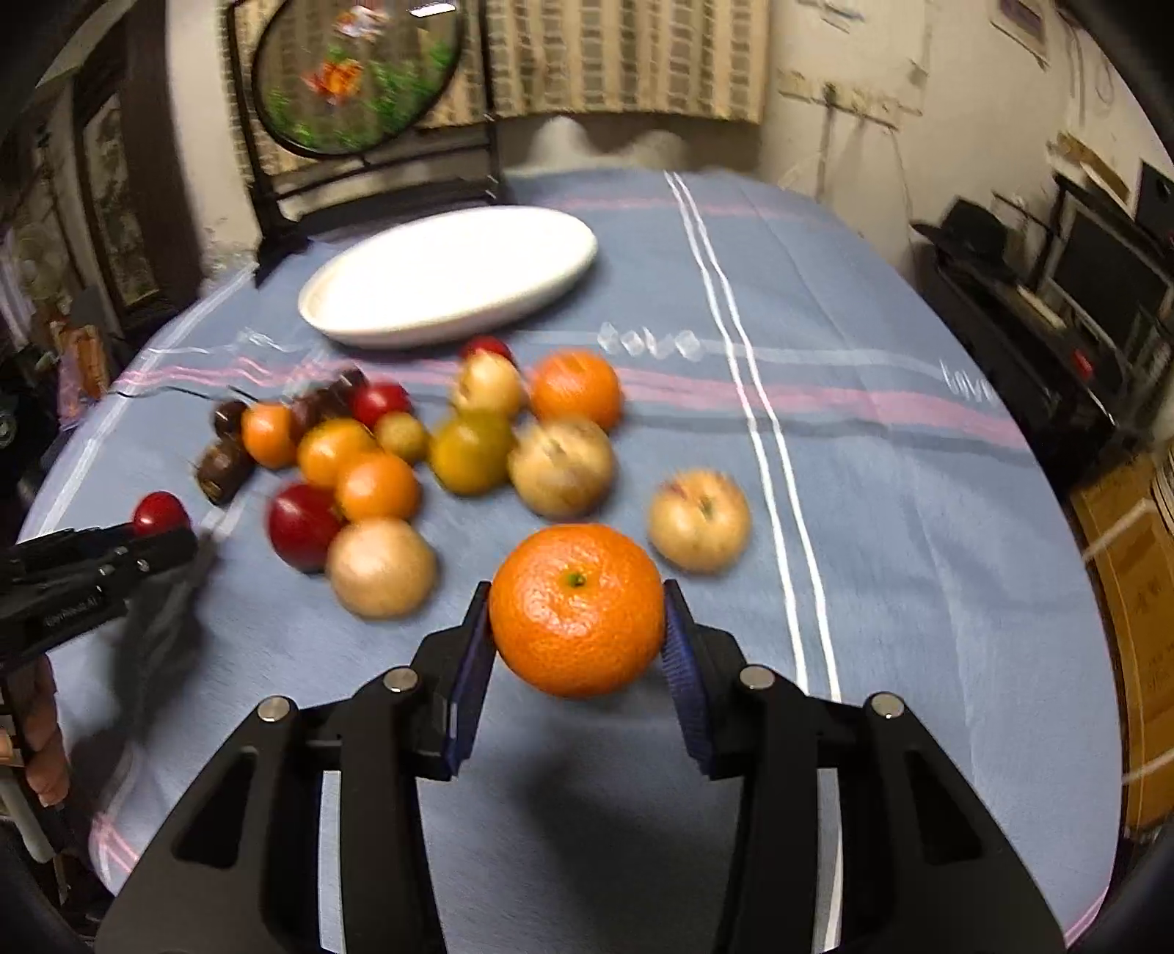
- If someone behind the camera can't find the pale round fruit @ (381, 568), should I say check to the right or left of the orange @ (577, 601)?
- Left.
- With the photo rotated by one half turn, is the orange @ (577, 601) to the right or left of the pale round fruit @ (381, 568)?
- Left.
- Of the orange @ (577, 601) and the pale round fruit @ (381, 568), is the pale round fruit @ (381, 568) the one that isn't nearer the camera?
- Yes.
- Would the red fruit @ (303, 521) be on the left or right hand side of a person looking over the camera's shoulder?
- Left.
